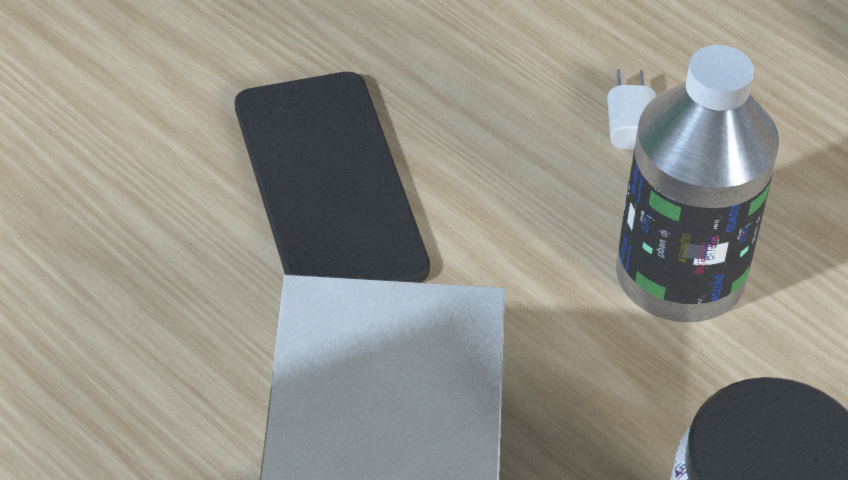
Where along the depth axis is the phone at (330, 180), counting from the camera, in cm? 111.1
What distance is there between the phone at (330, 180) and the point at (419, 213), in cm? 5.0
What distance is the charger at (627, 110) from the camera at, in cm? 113.6
How far away does the bottle at (697, 191) sit from the point where this was shot, in cm? 99.2
Need depth of the point at (169, 417) from the camera. Measure in cm. 102.0
Please determine how far apart the point at (794, 456) and the point at (688, 319) are. Measure in cm. 22.2
Please tell me the depth of the point at (419, 213) as seen from the camera. Measure in cm. 110.9
